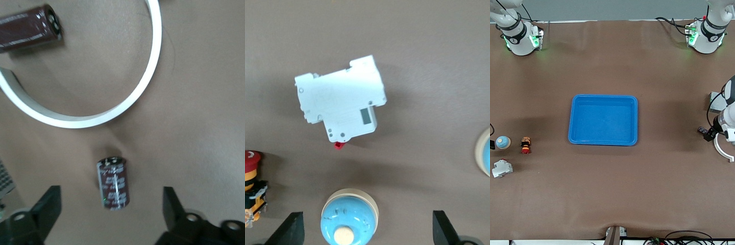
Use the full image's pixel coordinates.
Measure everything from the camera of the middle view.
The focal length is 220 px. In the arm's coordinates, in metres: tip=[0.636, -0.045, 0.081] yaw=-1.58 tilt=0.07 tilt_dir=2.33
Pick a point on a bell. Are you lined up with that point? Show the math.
Bell: pixel (348, 219)
Going straight down, the gripper lands at: (375, 176)
Gap right in the picture ~ -0.026 m
Gap up in the picture ~ -0.032 m
Picture right, in the arm's axes = (cos(yaw), sin(yaw)) = (cos(-1.58), sin(-1.58)) = (-0.009, -1.000)
Picture up, in the arm's axes = (-sin(yaw), cos(yaw)) = (1.000, -0.009)
Move = gap right * picture right + gap up * picture up = -0.026 * (-0.009, -1.000) + (-0.032) * (1.000, -0.009) = (-0.032, 0.026) m
Target = tip + move = (0.636, -0.045) + (-0.032, 0.026) = (0.604, -0.019) m
Distance to move = sqrt((-0.032)**2 + 0.026**2) = 0.041 m
Lined up (within 0.02 m)? 0.041 >= 0.02, so no
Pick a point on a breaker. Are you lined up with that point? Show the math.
Breaker: pixel (341, 103)
Going straight down, the gripper lands at: (375, 176)
Gap right in the picture ~ -0.027 m
Gap up in the picture ~ 0.083 m
Picture right, in the arm's axes = (cos(yaw), sin(yaw)) = (cos(-1.58), sin(-1.58)) = (-0.009, -1.000)
Picture up, in the arm's axes = (-sin(yaw), cos(yaw)) = (1.000, -0.009)
Move = gap right * picture right + gap up * picture up = -0.027 * (-0.009, -1.000) + 0.083 * (1.000, -0.009) = (0.083, 0.026) m
Target = tip + move = (0.636, -0.045) + (0.083, 0.026) = (0.719, -0.019) m
Distance to move = sqrt(0.083**2 + 0.026**2) = 0.087 m
Lined up (within 0.02 m)? 0.087 >= 0.02, so no
